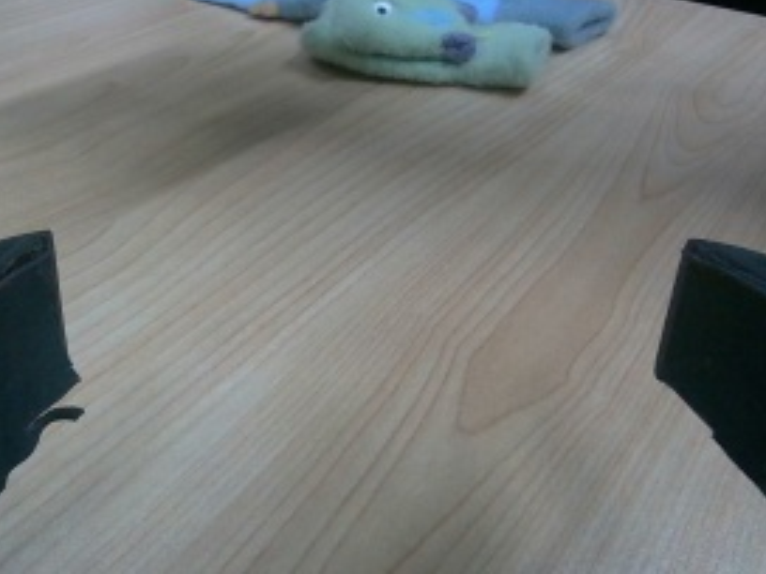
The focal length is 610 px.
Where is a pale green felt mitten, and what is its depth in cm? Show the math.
Position in the image: (392, 32)
Edges: (309, 22), (546, 54)
Apparent size = sqrt((546 - 309)^2 + (54 - 22)^2) = 239 px
Real size: about 11.4 cm
Distance from the camera = focal length * real size / apparent size = 610 * 11.4 / 239 = 29.1 cm
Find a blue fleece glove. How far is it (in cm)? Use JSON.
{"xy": [575, 18], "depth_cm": 31.8}
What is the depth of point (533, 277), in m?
0.187
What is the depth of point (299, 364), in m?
0.160
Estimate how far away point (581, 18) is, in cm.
32.0
